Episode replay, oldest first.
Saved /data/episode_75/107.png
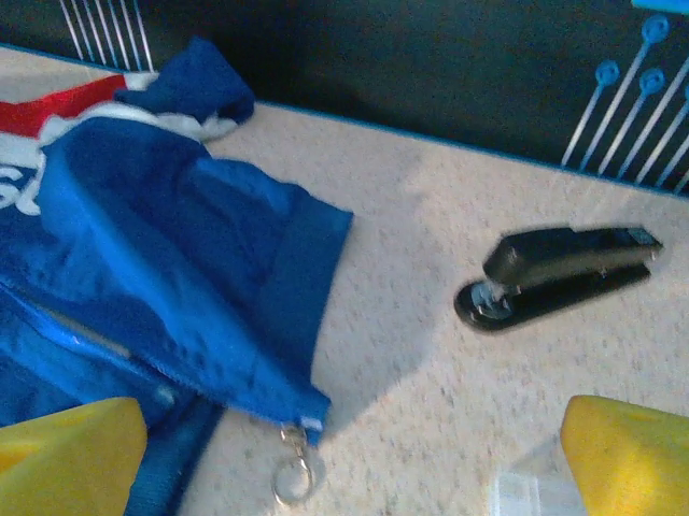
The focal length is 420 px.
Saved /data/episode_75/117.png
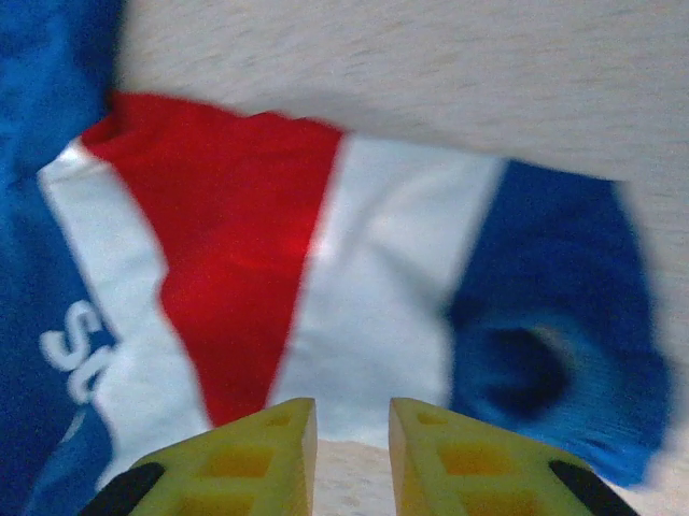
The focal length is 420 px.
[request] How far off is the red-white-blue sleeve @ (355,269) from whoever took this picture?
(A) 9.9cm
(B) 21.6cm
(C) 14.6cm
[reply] B
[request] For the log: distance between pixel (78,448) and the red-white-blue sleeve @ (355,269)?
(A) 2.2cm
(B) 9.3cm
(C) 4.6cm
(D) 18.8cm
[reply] D
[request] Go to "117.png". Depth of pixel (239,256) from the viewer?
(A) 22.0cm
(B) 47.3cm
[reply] A
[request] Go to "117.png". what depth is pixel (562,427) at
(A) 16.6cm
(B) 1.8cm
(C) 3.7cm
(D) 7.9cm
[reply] A
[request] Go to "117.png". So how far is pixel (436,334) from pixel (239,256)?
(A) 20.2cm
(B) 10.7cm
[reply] B
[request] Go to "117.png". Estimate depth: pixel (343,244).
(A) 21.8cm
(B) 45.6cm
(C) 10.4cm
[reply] A
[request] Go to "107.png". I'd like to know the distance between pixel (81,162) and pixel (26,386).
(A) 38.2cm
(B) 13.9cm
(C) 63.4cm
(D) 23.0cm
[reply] B
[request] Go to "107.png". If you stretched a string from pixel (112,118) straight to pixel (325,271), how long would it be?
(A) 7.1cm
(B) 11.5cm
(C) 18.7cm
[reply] C
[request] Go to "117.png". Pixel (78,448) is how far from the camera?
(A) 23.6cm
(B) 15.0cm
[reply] A
